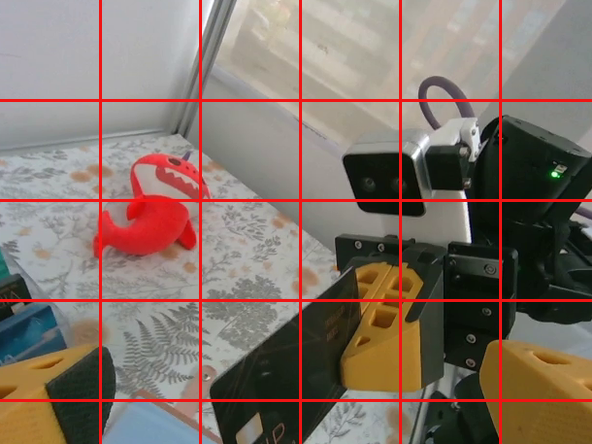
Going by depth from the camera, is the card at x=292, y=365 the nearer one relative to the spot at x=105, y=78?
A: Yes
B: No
A
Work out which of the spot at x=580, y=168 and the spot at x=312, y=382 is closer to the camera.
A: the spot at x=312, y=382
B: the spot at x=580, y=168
A
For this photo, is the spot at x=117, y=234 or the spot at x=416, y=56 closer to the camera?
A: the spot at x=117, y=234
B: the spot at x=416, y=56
A
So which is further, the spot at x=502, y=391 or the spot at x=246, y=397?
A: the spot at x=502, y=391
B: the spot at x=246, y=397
B
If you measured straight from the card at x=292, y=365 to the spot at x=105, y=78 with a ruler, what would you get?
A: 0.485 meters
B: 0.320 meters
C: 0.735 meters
C
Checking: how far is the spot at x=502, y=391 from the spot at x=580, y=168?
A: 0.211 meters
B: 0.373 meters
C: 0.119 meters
A
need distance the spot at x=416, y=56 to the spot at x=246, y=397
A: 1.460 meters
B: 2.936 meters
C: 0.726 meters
C
